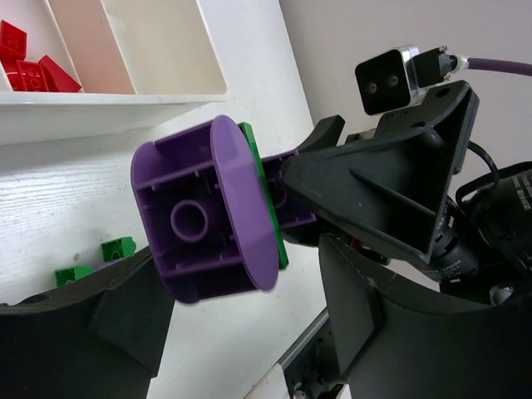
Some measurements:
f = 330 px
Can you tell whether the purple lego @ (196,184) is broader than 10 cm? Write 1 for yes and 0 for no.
0
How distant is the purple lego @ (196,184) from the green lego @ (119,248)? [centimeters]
18.2 cm.
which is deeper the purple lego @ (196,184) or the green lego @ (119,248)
The green lego.
